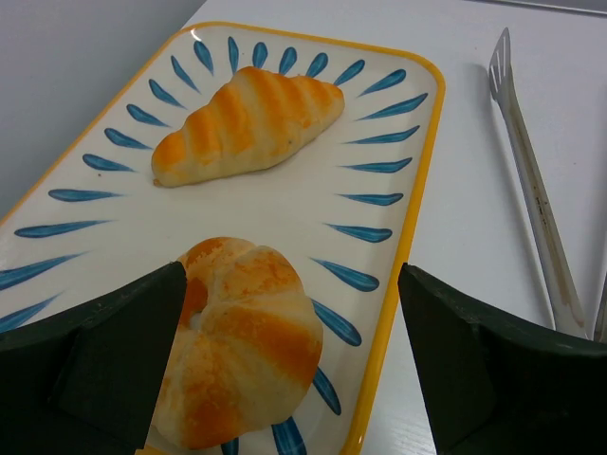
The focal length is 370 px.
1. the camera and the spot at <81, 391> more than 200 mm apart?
no
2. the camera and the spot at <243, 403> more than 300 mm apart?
no
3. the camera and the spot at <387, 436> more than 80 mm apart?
yes
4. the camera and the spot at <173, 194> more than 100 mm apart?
yes
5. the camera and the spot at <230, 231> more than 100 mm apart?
yes
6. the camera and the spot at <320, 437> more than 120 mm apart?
yes
